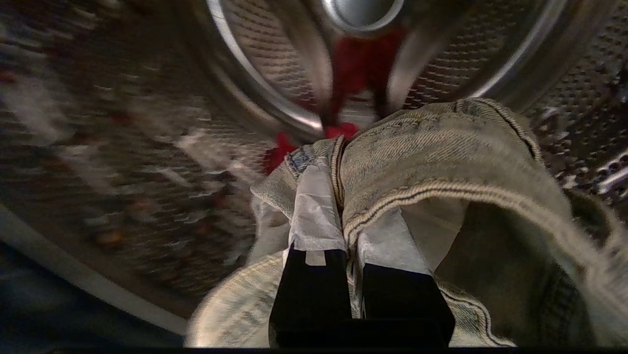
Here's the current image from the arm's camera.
[request] So how far away from us is the point at column 456, row 90 in this picture? (in cm)
[reply] 44 cm
